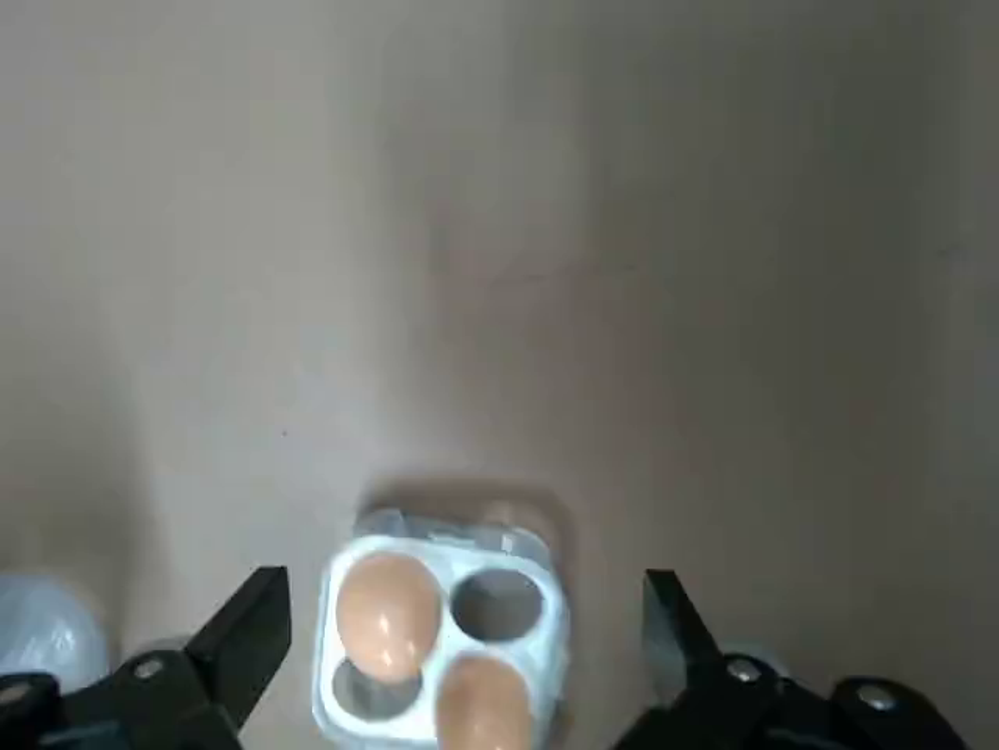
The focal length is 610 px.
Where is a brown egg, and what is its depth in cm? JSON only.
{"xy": [391, 597], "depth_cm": 23.8}
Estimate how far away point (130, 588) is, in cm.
29.1
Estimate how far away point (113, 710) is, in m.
0.09
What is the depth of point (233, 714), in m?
0.11
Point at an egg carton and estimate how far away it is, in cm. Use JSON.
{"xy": [359, 711], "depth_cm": 26.7}
